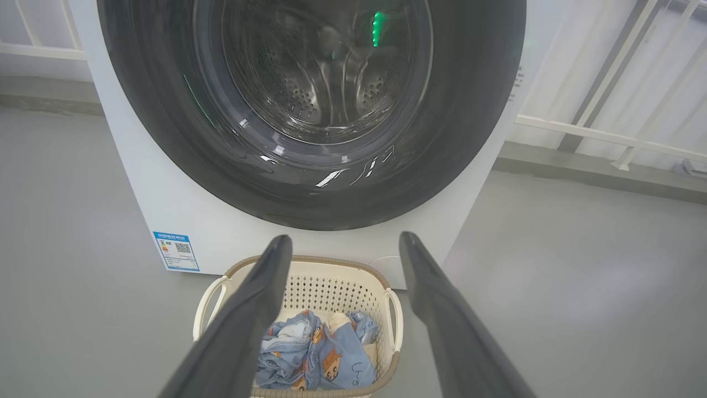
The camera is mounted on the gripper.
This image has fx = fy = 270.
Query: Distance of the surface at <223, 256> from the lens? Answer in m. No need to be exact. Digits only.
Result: 0.54
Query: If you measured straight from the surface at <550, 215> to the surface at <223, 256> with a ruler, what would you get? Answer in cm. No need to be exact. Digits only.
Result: 106
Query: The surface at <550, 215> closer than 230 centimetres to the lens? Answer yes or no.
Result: Yes.
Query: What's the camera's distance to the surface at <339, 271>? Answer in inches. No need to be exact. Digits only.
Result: 21
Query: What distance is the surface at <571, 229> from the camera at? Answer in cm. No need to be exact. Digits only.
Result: 91
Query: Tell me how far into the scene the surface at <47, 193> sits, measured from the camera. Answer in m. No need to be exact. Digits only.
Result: 0.73
